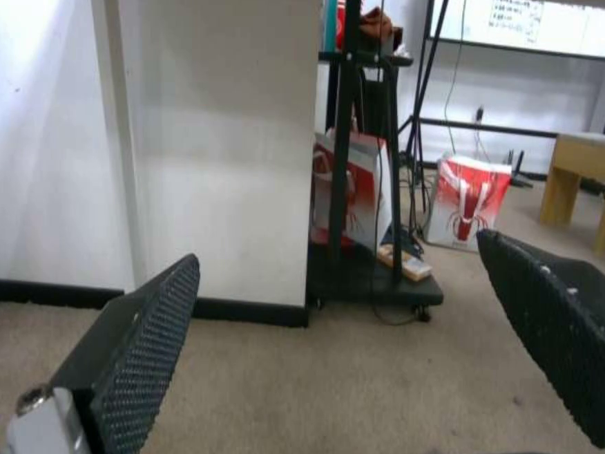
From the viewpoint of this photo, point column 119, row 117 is 72 cm away.
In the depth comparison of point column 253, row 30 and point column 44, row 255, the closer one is point column 253, row 30.
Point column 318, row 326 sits 96 cm from the camera.
